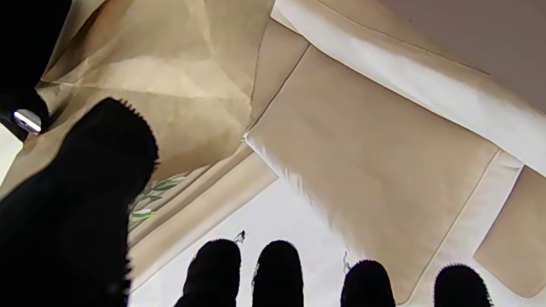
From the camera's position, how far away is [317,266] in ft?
1.699

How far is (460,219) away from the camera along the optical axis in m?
0.460

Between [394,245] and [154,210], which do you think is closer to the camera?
[394,245]

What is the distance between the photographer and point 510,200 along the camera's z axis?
444 mm

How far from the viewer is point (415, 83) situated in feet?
1.916

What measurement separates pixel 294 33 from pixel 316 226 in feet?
1.311

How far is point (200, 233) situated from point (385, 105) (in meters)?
0.339

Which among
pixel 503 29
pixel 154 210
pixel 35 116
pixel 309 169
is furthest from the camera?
pixel 154 210

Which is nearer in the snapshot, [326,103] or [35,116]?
[35,116]

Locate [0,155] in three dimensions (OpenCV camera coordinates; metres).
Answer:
(-0.735, 0.005, 1.116)

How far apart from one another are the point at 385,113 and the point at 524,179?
0.200 m

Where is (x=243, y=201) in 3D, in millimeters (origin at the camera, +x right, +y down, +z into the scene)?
(-45, 73, 633)

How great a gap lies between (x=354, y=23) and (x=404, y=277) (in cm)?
43.1

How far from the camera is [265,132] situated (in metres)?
0.691

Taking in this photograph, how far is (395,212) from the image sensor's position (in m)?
0.503

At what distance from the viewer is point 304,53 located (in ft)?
2.459

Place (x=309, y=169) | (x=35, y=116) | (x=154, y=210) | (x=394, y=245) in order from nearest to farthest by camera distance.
(x=35, y=116) < (x=394, y=245) < (x=309, y=169) < (x=154, y=210)

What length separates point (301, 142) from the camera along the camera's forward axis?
63.6cm

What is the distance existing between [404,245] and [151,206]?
453mm

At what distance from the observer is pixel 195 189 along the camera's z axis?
2.303 ft

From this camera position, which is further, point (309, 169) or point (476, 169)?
point (309, 169)

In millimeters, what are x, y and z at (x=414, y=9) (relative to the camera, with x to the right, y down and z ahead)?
(190, -193, 548)

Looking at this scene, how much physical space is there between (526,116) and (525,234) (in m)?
0.145
